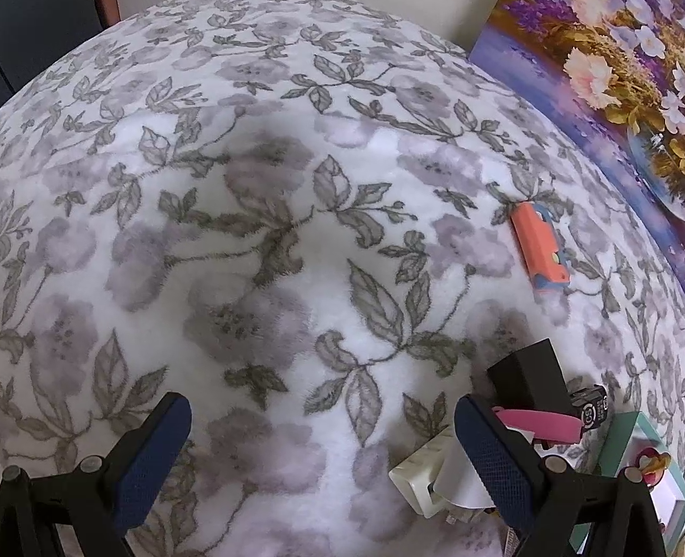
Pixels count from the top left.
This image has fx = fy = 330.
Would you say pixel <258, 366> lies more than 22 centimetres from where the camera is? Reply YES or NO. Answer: NO
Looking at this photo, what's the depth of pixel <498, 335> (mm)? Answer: roughly 203 millimetres
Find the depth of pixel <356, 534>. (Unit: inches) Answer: roughly 5.6 inches
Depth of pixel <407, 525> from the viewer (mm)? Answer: roughly 148 millimetres
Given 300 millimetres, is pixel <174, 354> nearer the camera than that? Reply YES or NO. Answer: YES
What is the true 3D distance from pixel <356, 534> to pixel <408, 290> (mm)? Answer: roughly 153 millimetres
